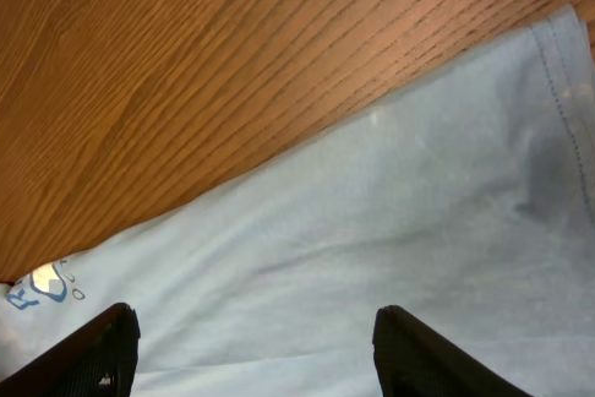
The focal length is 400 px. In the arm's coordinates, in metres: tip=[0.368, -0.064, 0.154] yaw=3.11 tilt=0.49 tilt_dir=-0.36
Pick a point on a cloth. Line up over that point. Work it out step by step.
Cloth: at (447, 211)
Going straight down, the gripper lands at: (378, 173)
Error right in the image ~ 0.039 m
Error up in the image ~ -0.017 m
Image right, in the arm's axes = (cos(yaw), sin(yaw)) = (cos(3.11), sin(3.11)) = (-1.000, 0.032)
Image up, in the arm's axes = (-sin(yaw), cos(yaw)) = (-0.032, -1.000)
Move = error right * image right + error up * image up = 0.039 * (-1.000, 0.032) + (-0.017) * (-0.032, -1.000) = (-0.038, 0.018) m
Target = tip + move = (0.368, -0.064) + (-0.038, 0.018) = (0.330, -0.046) m
Length of the move = sqrt((-0.038)**2 + 0.018**2) = 0.042 m
Lined up already (within 0.02 m)? 0.042 >= 0.02, so no
